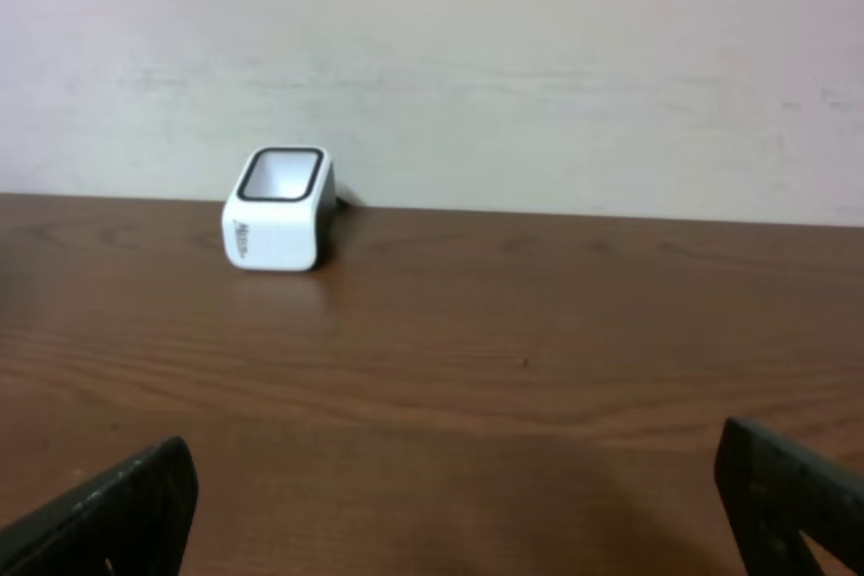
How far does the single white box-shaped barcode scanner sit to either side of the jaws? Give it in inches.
5.9 inches to the left
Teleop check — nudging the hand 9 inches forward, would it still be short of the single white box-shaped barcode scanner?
Yes
